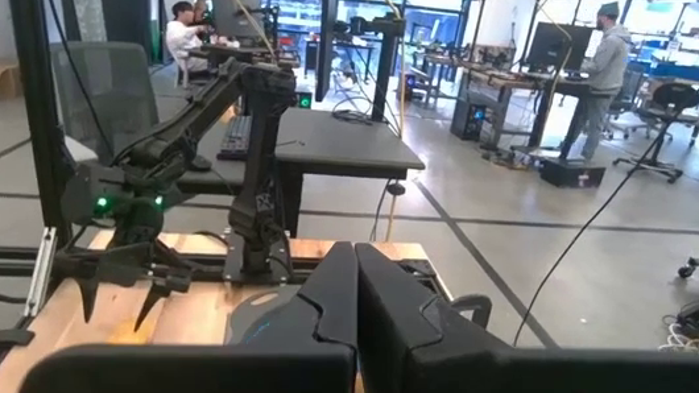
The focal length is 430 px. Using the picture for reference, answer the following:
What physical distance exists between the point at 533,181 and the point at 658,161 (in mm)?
2212

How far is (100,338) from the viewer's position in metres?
0.644

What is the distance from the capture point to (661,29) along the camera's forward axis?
525.5 centimetres

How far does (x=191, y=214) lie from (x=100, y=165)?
89.32 inches

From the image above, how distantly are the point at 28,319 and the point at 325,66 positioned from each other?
37.10 inches

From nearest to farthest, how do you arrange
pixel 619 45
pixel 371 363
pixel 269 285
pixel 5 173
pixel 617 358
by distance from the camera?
1. pixel 617 358
2. pixel 371 363
3. pixel 269 285
4. pixel 5 173
5. pixel 619 45

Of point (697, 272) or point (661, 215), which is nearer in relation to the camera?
point (697, 272)

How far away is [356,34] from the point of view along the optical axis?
1359mm

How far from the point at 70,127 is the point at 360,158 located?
1329mm

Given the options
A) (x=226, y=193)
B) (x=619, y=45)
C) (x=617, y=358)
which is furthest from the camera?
(x=619, y=45)

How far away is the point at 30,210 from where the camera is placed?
2468 mm

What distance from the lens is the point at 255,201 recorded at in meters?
0.784

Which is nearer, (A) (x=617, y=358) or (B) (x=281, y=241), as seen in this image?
(A) (x=617, y=358)

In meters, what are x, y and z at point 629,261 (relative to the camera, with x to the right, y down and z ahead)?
(1.930, 0.449, 3.094)

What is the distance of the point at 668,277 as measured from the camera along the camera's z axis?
9.729 ft

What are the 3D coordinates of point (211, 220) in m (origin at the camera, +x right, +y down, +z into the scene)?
(-0.877, 0.154, 2.653)

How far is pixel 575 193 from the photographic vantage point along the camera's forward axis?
4.265 m

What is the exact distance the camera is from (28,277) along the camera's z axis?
73.7 cm

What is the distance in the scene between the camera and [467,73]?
18.147 ft

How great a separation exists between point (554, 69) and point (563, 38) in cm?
31.0

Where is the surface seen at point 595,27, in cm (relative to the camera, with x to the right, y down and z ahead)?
(241.2, -167.2, 432.4)

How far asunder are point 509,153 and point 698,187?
2.077 m

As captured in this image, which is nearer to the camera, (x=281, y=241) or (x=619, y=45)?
(x=281, y=241)
